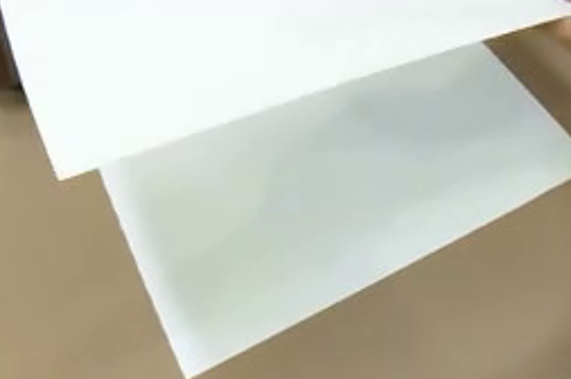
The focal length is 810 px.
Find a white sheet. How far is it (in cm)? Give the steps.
Location: (260, 219)
Endpoints: (142, 276), (520, 87)
Size in pixels = √((520 - 142)² + (276 - 87)²) = 423 px
Physical size ≈ 29.1 cm
Depth = focal length × physical size / size in pixels = 810 × 29.1 / 423 = 55.7 cm
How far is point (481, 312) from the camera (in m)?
0.47
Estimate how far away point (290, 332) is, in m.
0.48
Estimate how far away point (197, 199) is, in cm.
54.4
